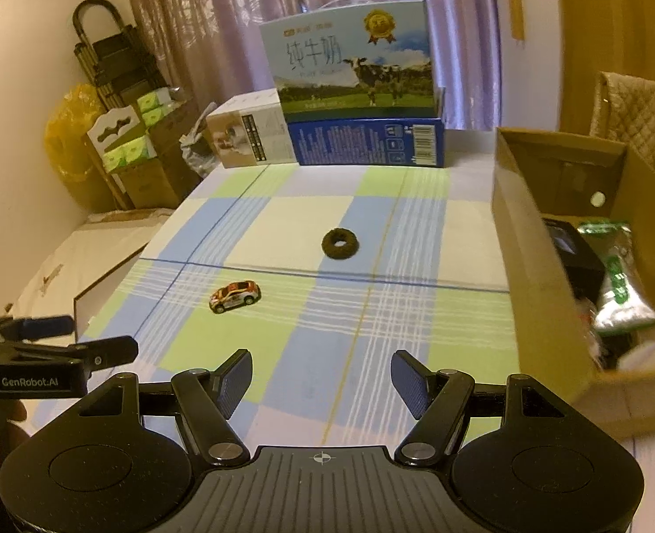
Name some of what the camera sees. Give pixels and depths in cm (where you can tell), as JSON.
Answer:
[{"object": "open brown cardboard box", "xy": [525, 254], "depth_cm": 26.1}, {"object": "black box", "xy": [575, 254], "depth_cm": 25.0}, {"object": "green foil packet", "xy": [621, 281]}]

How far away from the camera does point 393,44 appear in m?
0.409

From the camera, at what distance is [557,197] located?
1.228 ft

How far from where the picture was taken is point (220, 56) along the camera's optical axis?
1.431m

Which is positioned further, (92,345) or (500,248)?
(500,248)

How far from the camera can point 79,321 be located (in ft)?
2.261

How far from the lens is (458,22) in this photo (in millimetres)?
1005

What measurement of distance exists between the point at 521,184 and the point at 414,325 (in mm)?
175

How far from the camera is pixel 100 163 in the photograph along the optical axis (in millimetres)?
1172

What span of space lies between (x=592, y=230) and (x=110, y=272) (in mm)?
1092

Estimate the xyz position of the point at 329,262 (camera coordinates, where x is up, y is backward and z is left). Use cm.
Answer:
(0.4, -41.6, -0.3)

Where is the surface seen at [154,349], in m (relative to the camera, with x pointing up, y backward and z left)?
(-0.103, -0.363, 0.217)

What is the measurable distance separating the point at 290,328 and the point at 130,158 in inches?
43.58

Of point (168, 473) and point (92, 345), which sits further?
point (92, 345)

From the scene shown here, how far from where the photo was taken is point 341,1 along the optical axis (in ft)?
3.661

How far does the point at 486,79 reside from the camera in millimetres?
1141

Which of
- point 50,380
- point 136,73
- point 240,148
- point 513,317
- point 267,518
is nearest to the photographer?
point 267,518

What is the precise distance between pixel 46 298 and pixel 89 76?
1.160 m
